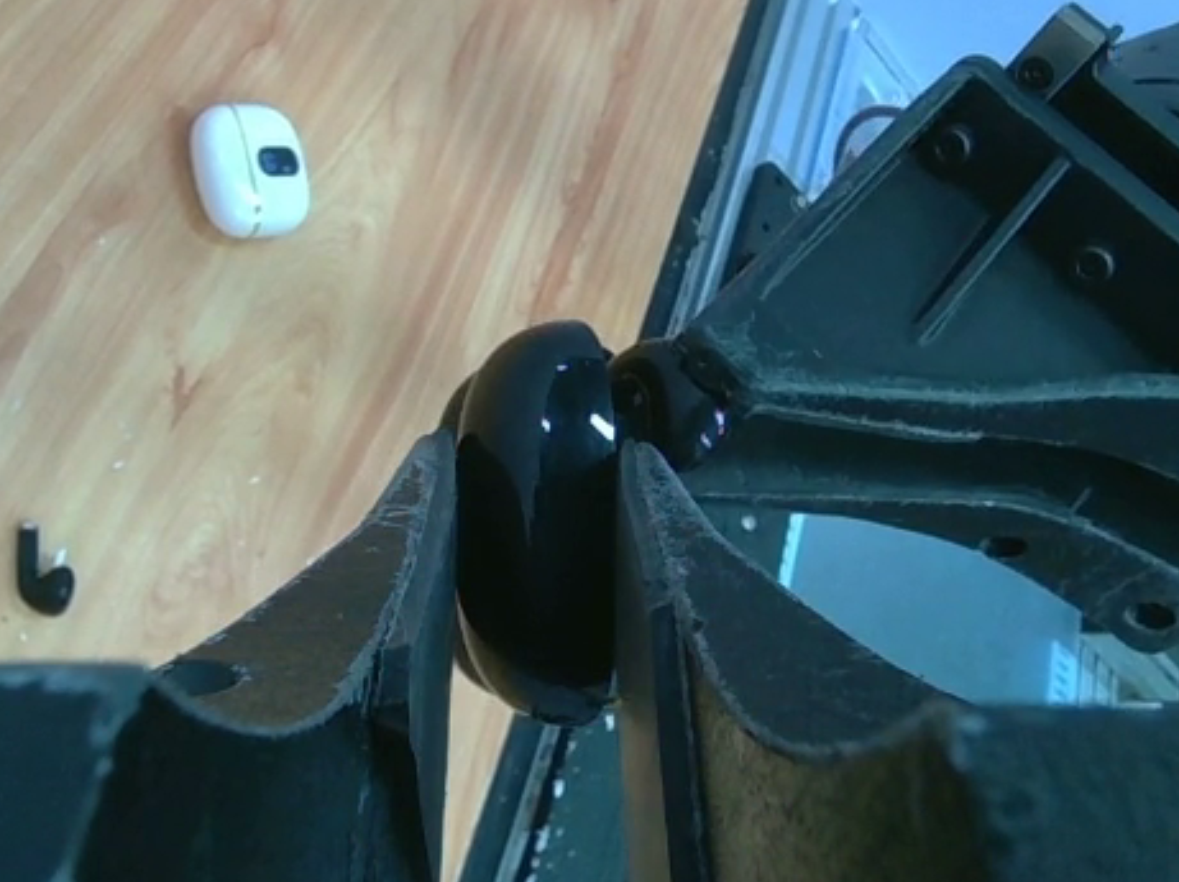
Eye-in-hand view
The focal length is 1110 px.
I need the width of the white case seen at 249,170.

Around 4.3 centimetres.

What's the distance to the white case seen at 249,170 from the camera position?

Around 43.2 centimetres.

